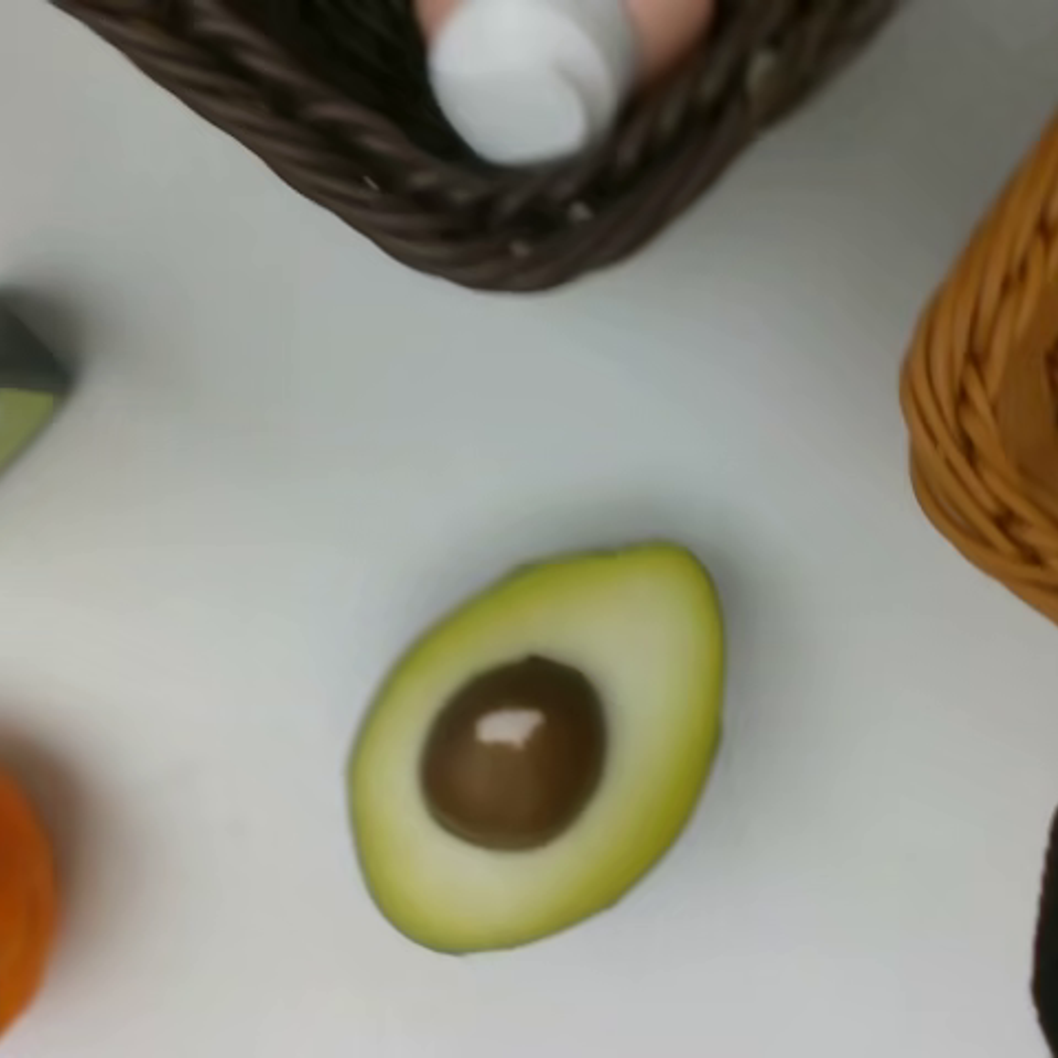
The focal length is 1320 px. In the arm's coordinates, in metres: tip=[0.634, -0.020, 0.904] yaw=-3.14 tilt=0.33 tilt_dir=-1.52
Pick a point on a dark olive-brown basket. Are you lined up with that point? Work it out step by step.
Dark olive-brown basket: at (316, 82)
Going straight down, the gripper lands at: (509, 652)
Offset right in the image ~ -0.030 m
Offset up in the image ~ 0.094 m
Image right, in the arm's axes = (cos(yaw), sin(yaw)) = (cos(-3.14), sin(-3.14)) = (-1.000, -0.002)
Image up, in the arm's axes = (-sin(yaw), cos(yaw)) = (0.002, -1.000)
Move = offset right * image right + offset up * image up = -0.030 * (-1.000, -0.002) + 0.094 * (0.002, -1.000) = (0.030, -0.094) m
Target = tip + move = (0.634, -0.020) + (0.030, -0.094) = (0.664, -0.114) m
Distance to move = sqrt(0.030**2 + (-0.094)**2) = 0.099 m
Lined up (within 0.02 m)? 0.099 >= 0.02, so no
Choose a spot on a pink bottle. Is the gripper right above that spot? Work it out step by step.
Pink bottle: at (532, 76)
Going straight down, the gripper lands at: (509, 652)
Offset right in the image ~ 0.003 m
Offset up in the image ~ 0.094 m
Image right, in the arm's axes = (cos(yaw), sin(yaw)) = (cos(-3.14), sin(-3.14)) = (-1.000, -0.002)
Image up, in the arm's axes = (-sin(yaw), cos(yaw)) = (0.002, -1.000)
Move = offset right * image right + offset up * image up = 0.003 * (-1.000, -0.002) + 0.094 * (0.002, -1.000) = (-0.003, -0.094) m
Target = tip + move = (0.634, -0.020) + (-0.003, -0.094) = (0.631, -0.114) m
Distance to move = sqrt((-0.003)**2 + (-0.094)**2) = 0.094 m
Lined up (within 0.02 m)? 0.094 >= 0.02, so no
